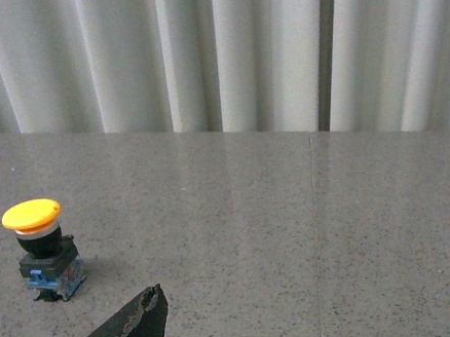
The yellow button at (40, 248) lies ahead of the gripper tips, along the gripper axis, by 16.7cm.
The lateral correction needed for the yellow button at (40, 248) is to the left.
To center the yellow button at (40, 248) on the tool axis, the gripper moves 19.0cm to the left and 10.9cm down.
